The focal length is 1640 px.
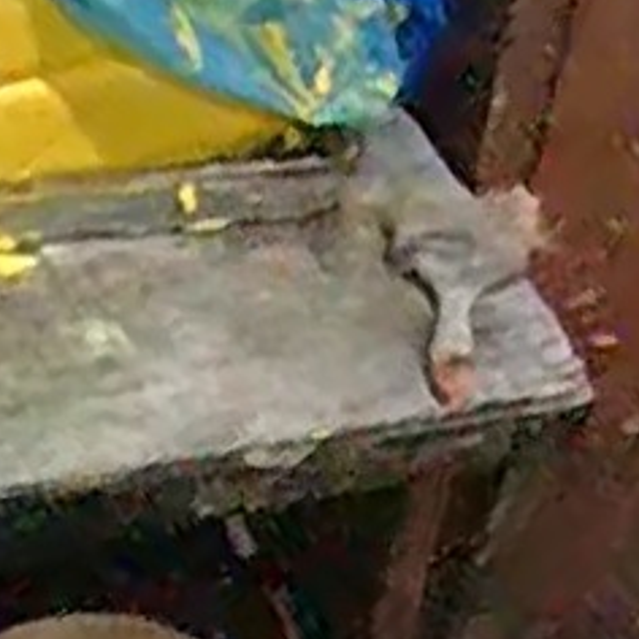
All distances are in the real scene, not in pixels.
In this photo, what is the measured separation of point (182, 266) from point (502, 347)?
0.759 feet

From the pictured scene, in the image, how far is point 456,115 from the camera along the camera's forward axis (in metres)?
1.221

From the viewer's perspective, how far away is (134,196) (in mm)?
1156

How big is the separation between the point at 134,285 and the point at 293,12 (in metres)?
0.214

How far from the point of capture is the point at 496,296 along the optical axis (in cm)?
110.7

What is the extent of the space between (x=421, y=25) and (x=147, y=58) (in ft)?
0.642

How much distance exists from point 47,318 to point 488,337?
0.954 ft

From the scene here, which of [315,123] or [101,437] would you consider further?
[315,123]

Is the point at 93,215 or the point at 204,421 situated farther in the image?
the point at 93,215

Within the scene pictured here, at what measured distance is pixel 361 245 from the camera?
3.904 feet

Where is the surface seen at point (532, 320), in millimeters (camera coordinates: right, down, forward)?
(141, 1, 1101)

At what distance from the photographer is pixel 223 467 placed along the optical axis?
40.04 inches

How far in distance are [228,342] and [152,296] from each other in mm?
64

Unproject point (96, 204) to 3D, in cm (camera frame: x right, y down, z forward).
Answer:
(-15.7, -8.1, 115.0)

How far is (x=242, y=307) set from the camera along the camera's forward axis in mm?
1130

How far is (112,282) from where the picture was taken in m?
1.113

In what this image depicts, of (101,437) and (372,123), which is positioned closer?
(101,437)

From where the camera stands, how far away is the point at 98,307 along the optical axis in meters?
1.088

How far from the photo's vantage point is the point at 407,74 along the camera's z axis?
116.8 centimetres

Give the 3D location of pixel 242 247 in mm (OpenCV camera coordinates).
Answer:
(-56, -51, 1182)

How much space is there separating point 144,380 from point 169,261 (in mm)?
131
